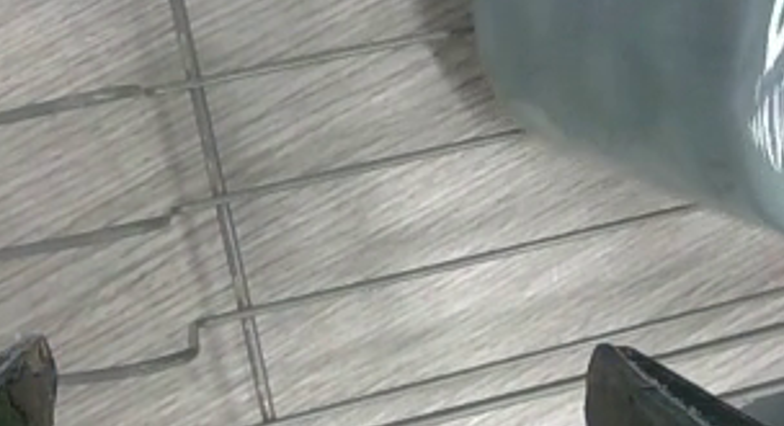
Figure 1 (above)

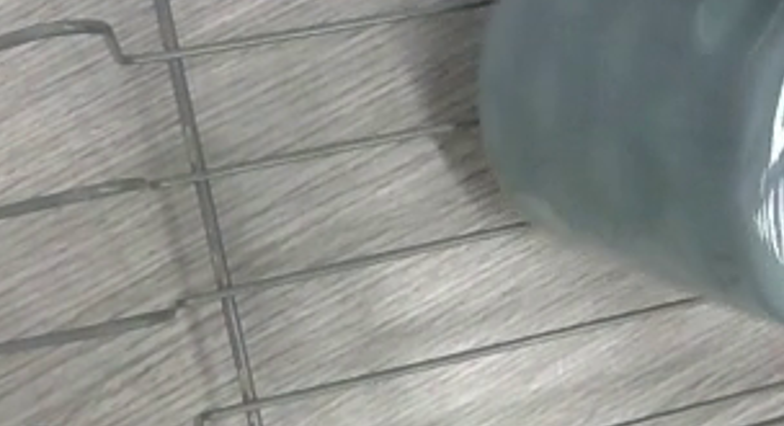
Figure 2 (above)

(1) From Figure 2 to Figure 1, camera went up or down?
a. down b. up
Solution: a
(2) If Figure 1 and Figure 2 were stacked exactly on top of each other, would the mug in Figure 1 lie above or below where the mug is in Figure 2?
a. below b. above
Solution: b
